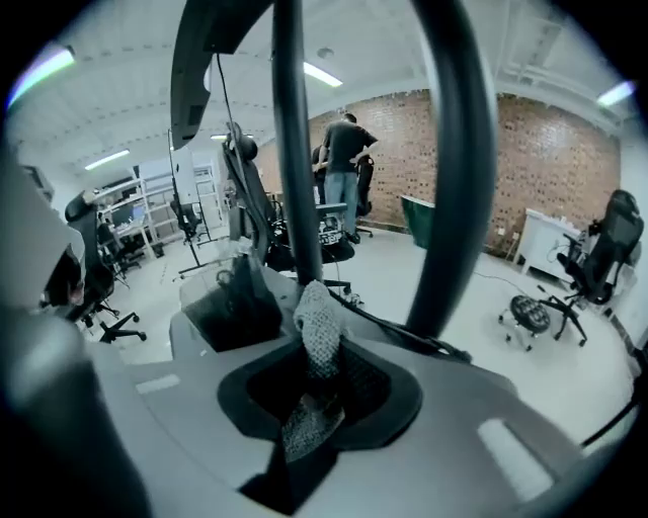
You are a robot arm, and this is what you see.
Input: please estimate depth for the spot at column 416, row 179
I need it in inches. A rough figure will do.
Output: 82 inches
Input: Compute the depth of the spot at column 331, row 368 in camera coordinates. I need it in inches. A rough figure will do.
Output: 3 inches
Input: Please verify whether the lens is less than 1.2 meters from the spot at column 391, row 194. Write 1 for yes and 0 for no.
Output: 0
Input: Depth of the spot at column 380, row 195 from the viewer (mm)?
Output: 2587 millimeters
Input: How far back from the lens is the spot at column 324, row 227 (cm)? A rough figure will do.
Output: 80 centimeters
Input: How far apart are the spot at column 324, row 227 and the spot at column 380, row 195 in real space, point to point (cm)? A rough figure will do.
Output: 228 centimeters
